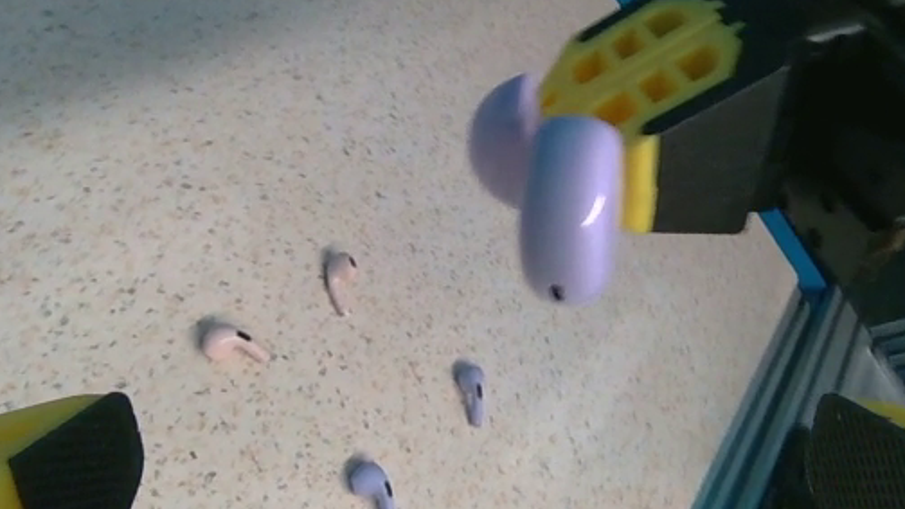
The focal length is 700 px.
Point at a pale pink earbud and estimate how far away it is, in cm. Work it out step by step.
Position in the image: (222, 340)
Opposite edges: (200, 341), (254, 343)
Apparent size = sqrt((254 - 200)**2 + (343 - 341)**2) = 54 px
Real size ~ 2.3 cm
Distance = focal length * real size / apparent size = 700 * 2.3 / 54 = 29.8 cm
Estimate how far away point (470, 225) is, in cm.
45.0
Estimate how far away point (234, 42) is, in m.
0.395
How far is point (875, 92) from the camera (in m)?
0.176
